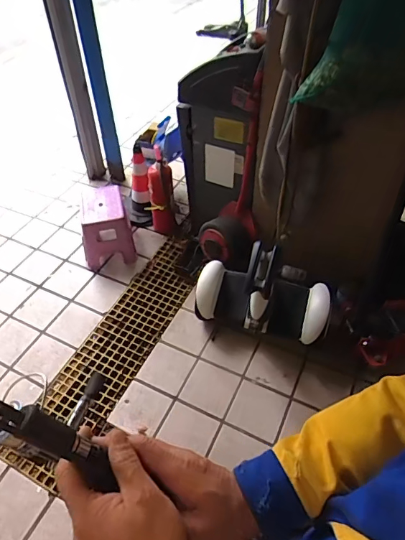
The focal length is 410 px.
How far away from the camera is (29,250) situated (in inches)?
90.08

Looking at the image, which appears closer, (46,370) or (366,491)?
(366,491)

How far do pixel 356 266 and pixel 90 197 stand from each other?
1.37 metres

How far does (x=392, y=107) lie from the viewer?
1.39 meters

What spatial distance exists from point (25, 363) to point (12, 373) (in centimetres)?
6.6

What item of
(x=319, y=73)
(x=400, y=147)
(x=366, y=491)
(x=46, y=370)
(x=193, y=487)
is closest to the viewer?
(x=366, y=491)

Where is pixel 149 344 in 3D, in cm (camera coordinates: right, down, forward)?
(-24.2, 33.8, 186.7)

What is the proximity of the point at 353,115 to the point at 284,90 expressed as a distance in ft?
0.81

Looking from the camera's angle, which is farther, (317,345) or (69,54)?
(69,54)

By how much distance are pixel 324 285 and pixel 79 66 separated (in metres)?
1.84

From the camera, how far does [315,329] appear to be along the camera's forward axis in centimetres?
164.6

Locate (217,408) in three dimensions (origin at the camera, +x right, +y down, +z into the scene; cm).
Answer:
(5.7, 55.2, 165.8)

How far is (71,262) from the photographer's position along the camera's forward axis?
7.262 ft

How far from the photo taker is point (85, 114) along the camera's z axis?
8.256 feet

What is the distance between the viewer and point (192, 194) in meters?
2.23

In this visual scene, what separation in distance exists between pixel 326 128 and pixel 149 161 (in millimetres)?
1202

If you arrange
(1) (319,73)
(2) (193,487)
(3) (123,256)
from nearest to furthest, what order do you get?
(2) (193,487) → (1) (319,73) → (3) (123,256)

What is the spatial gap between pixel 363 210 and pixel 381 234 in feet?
0.47

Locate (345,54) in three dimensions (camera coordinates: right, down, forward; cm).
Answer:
(41.2, -62.0, 117.9)

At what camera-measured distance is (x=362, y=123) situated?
4.665ft

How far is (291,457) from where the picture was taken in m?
0.41

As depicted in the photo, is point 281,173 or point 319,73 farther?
point 281,173

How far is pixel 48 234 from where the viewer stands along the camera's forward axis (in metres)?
2.38
